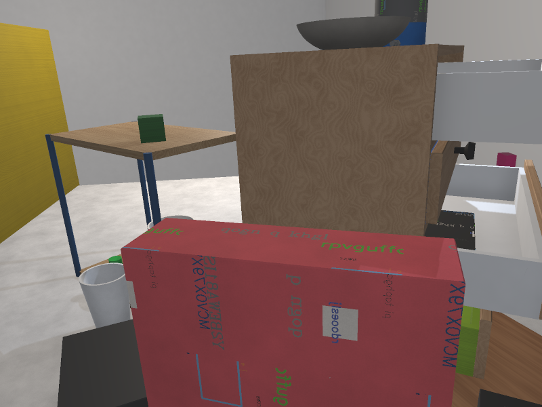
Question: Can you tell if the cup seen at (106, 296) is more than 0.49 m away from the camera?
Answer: Yes

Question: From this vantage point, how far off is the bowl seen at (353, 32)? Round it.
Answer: Roughly 0.56 m

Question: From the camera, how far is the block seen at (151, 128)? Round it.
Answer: Roughly 0.62 m

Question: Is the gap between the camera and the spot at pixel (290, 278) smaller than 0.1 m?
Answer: No

